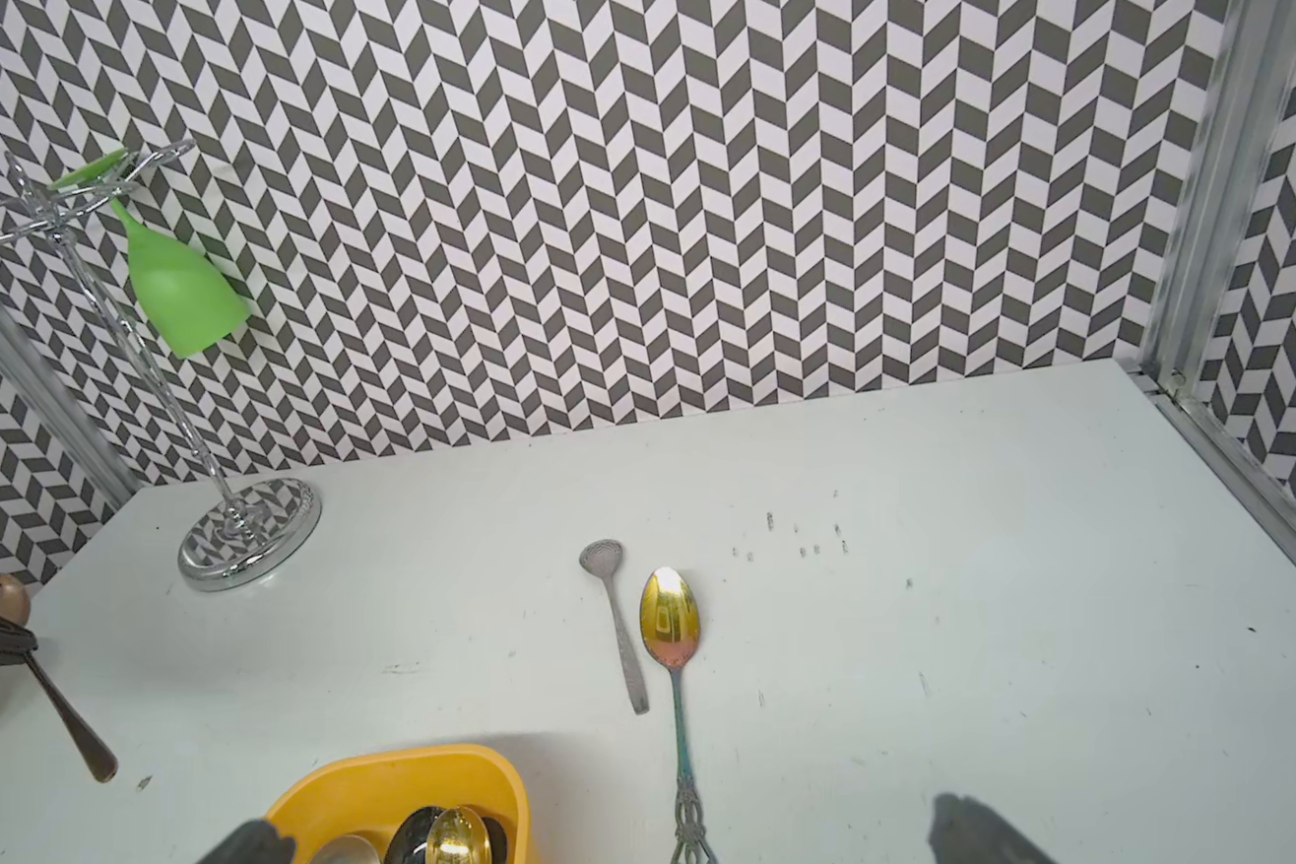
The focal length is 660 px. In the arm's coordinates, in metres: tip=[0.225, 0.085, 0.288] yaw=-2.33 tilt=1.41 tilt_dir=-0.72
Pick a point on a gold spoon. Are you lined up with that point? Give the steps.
Gold spoon: at (669, 609)
Where the gripper would land, going straight down: below the image
Offset right in the image ~ 0.005 m
Offset up in the image ~ 0.274 m
Image right, in the arm's axes = (cos(yaw), sin(yaw)) = (cos(-2.33), sin(-2.33)) = (-0.688, -0.725)
Image up, in the arm's axes = (-sin(yaw), cos(yaw)) = (0.725, -0.688)
Move = offset right * image right + offset up * image up = 0.005 * (-0.688, -0.725) + 0.274 * (0.725, -0.688) = (0.195, -0.192) m
New position = tip + move = (0.225, 0.085) + (0.195, -0.192) = (0.420, -0.107) m
Distance to move = sqrt(0.195**2 + (-0.192)**2) = 0.274 m
Lined up (within 0.02 m)? 0.274 >= 0.02, so no
